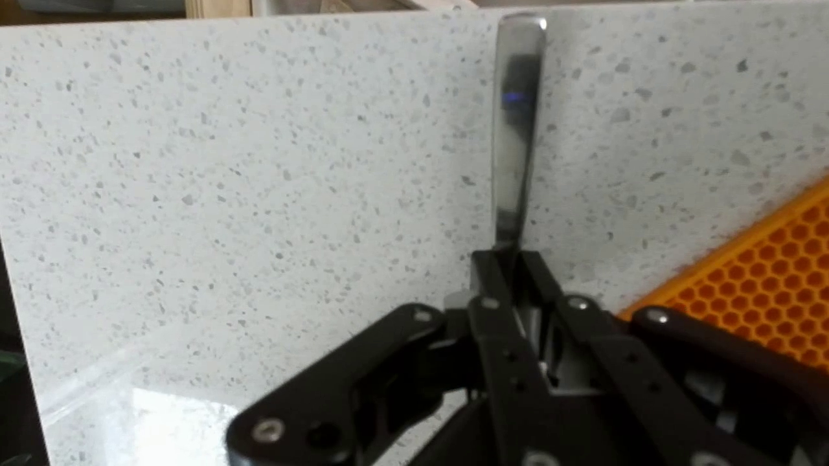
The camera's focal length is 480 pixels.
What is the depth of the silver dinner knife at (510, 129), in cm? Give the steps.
Real size ≈ 1.3 cm
Edges: (493, 128), (534, 131)
Apparent size = √((534 - 493)² + (131 - 128)²) = 41 px
Depth = focal length × real size / apparent size = 480 × 1.3 / 41 = 15.2 cm
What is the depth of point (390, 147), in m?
0.173
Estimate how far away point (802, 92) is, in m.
0.139
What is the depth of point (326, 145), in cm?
17.9
